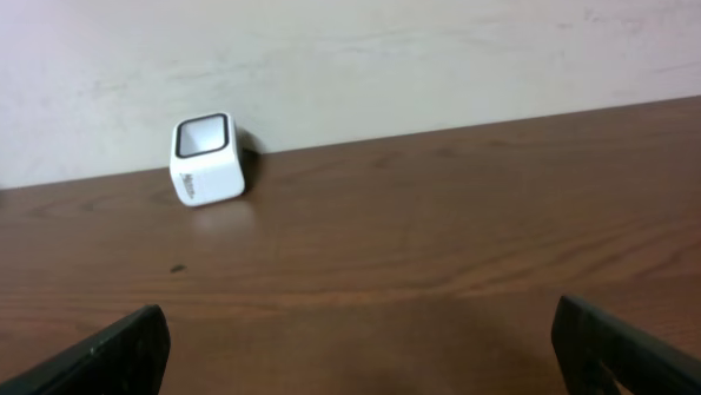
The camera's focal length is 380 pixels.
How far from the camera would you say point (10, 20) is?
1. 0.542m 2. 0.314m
1
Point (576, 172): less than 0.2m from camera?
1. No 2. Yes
1
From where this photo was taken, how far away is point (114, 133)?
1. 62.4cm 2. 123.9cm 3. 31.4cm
1
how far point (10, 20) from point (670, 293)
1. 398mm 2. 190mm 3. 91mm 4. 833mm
4
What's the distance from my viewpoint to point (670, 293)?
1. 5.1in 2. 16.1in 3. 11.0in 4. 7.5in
3
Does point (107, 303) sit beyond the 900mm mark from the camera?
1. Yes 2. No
2
